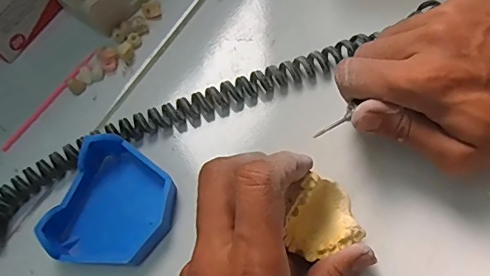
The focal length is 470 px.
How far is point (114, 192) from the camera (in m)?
0.280
